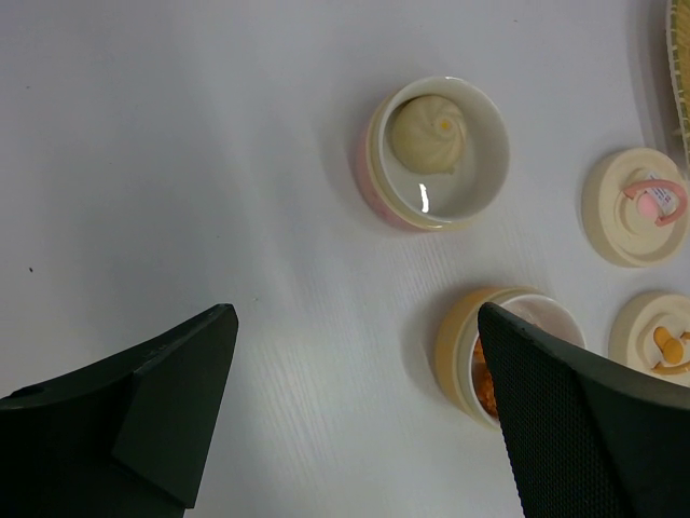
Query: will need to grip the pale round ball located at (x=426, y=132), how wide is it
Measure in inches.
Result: 2.3
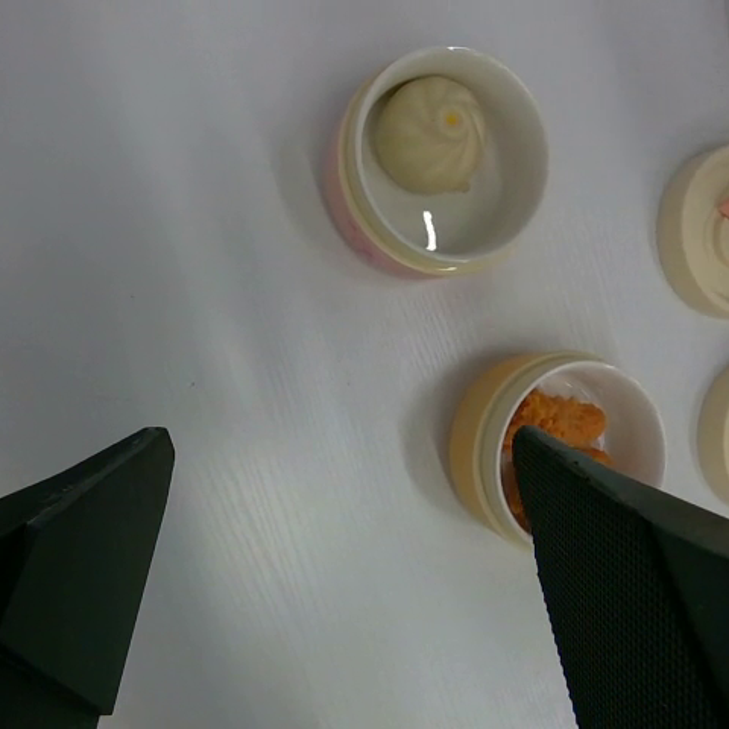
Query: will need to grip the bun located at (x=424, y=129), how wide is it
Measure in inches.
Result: 2.3
